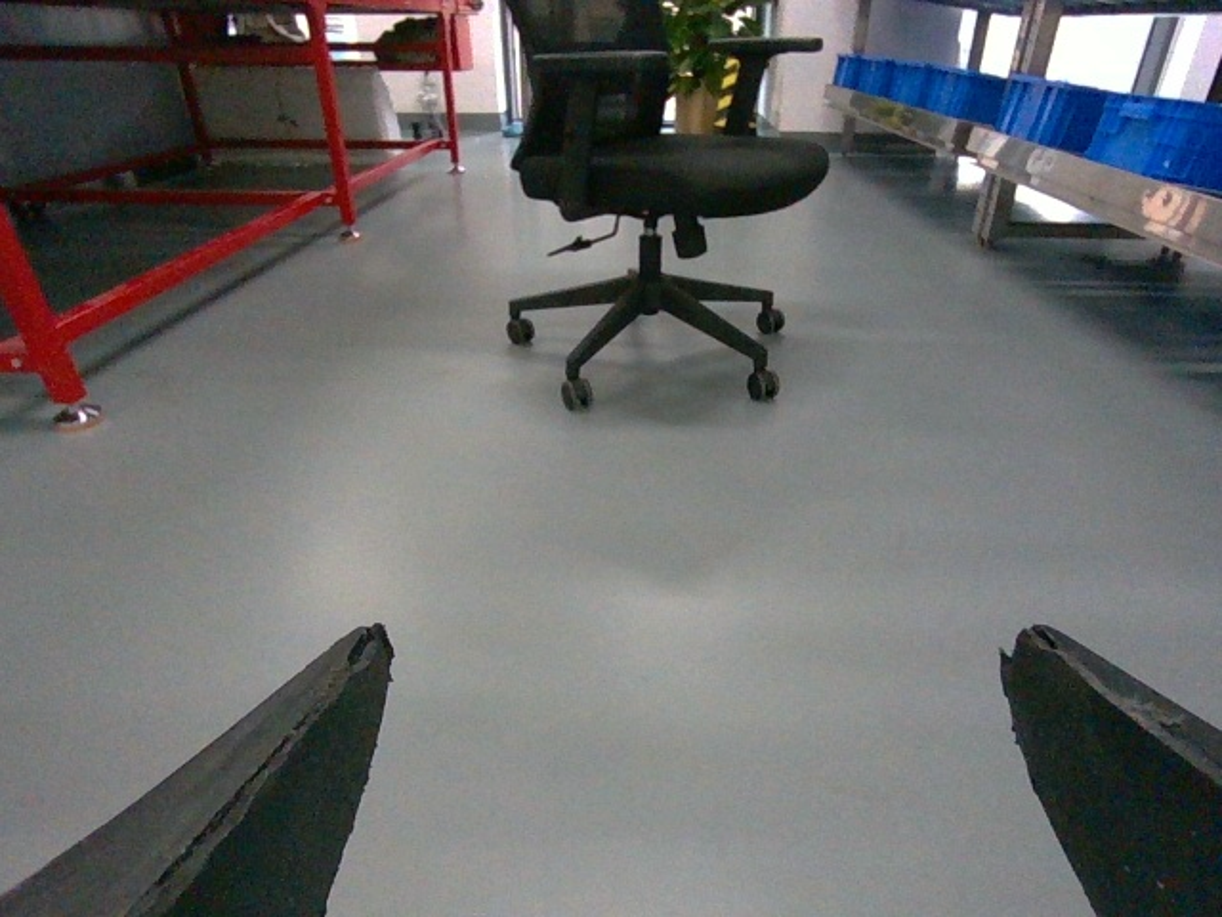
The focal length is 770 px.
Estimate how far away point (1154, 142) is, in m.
1.574
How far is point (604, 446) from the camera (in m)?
1.359
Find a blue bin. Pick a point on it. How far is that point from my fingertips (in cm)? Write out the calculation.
Where the fingertips would meet: pixel (692, 648), depth ~ 10.1 cm
Blue bin: pixel (1156, 138), depth ~ 156.8 cm
Forward = object depth - fingertip depth = 156.8 - 10.1 = 146.7 cm
Right of the fingertips ~ 108.5 cm
Down from the fingertips ~ -71.7 cm
Distance = sqrt(forward**2 + right**2 + down**2) = sqrt(146.7**2 + 108.5**2 + (-71.7)**2) = 196.0 cm
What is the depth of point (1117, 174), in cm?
163.8
